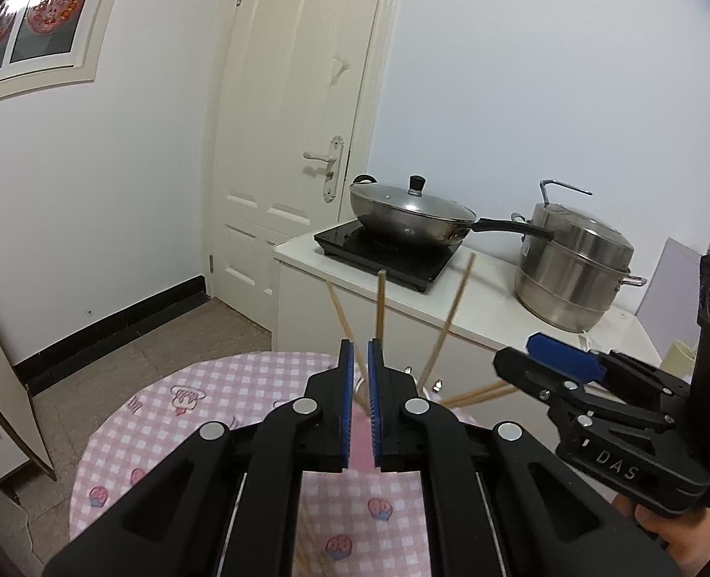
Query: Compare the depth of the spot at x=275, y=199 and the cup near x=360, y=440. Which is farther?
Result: the spot at x=275, y=199
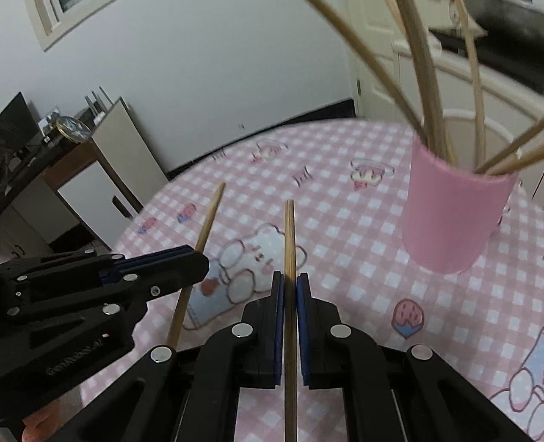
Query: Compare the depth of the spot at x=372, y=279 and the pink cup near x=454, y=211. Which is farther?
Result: the spot at x=372, y=279
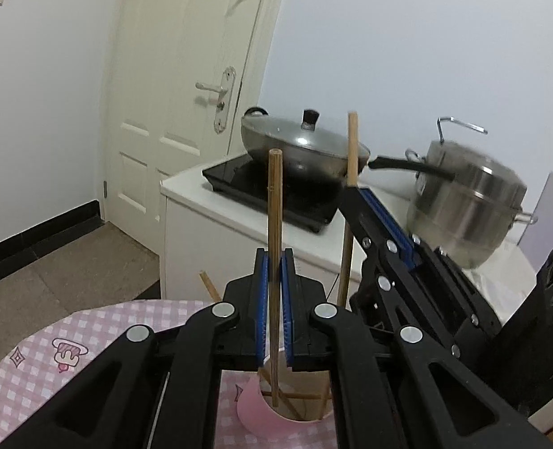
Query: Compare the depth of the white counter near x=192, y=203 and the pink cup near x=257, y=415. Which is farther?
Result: the white counter
